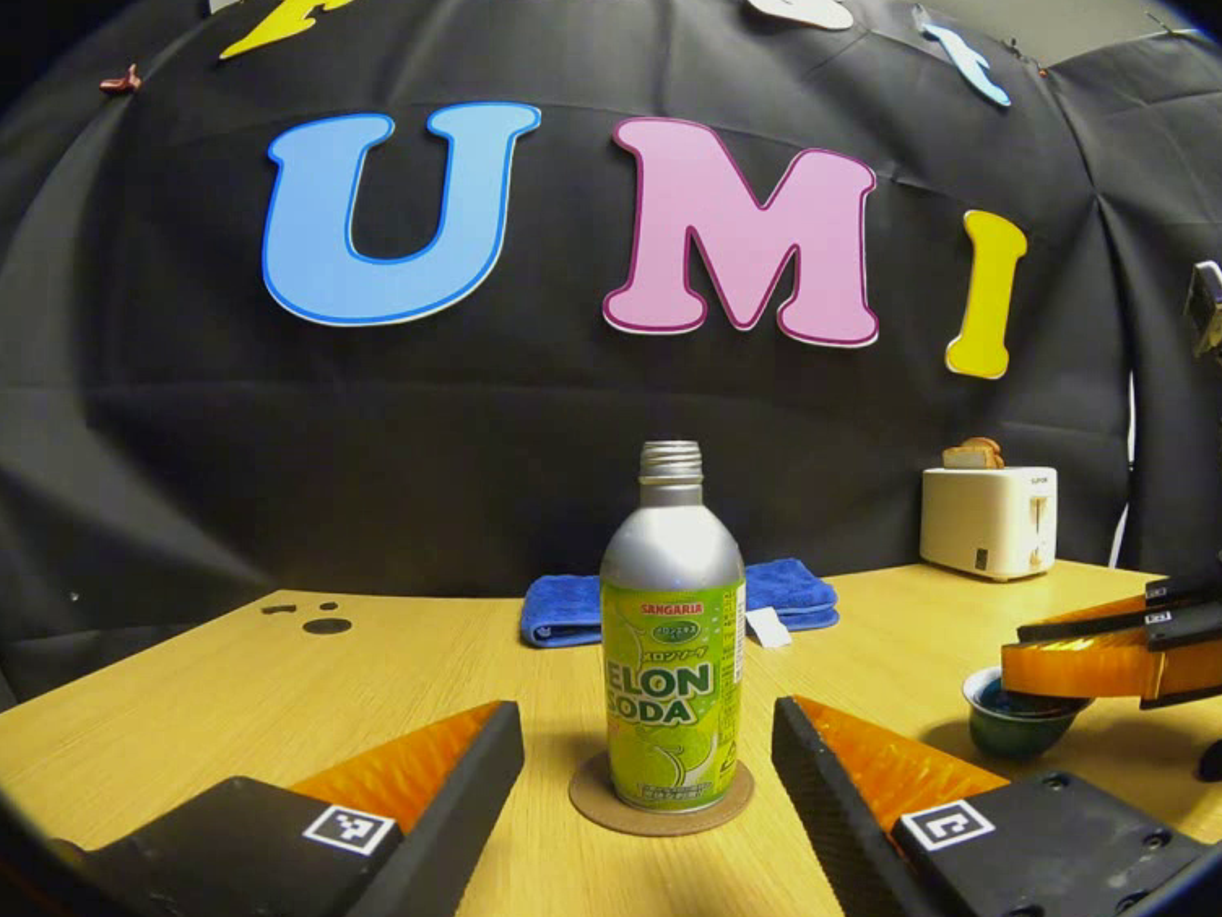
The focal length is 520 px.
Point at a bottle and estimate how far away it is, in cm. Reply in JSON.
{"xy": [670, 561], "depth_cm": 19.0}
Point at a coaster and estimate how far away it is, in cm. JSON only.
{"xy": [605, 810], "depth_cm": 20.1}
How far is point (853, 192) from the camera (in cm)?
54.2
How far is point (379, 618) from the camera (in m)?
0.469
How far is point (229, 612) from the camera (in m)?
0.460
